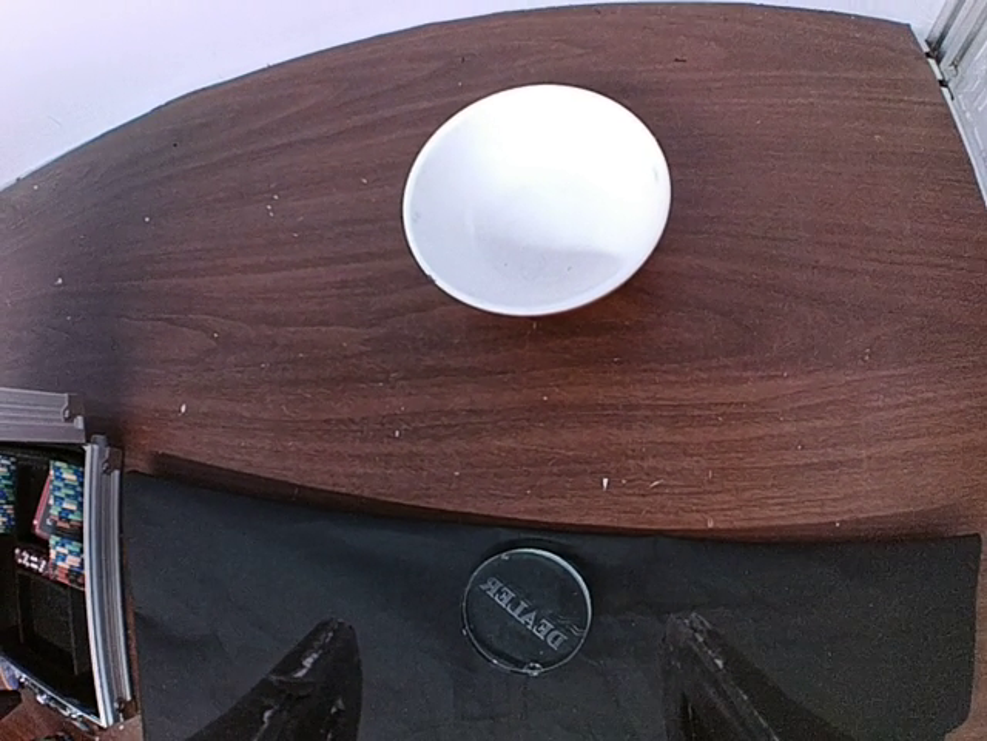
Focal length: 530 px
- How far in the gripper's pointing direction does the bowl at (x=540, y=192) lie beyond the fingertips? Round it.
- 8 inches.
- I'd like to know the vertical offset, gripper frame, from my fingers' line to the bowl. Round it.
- Up 3 inches.
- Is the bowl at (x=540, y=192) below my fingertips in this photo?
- No.
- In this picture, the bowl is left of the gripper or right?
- Right.
